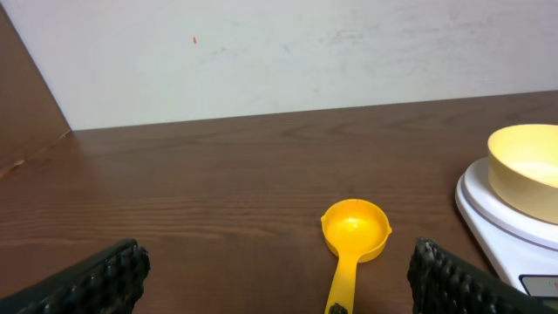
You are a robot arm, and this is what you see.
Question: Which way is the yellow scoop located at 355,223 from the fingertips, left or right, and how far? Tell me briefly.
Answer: Roughly 7.8 centimetres right for the yellow scoop located at 355,223.

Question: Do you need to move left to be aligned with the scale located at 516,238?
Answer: no

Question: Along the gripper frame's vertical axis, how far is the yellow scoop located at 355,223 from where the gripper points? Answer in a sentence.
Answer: The gripper's vertical error to the yellow scoop located at 355,223, expressed in its own frame, is 11.8 centimetres down.

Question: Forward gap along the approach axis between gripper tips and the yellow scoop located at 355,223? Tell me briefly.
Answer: Approx. 16.2 centimetres.

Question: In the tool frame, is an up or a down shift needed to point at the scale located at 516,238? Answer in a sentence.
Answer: For pointing at the scale located at 516,238, the required vertical shift in the gripper frame is down.

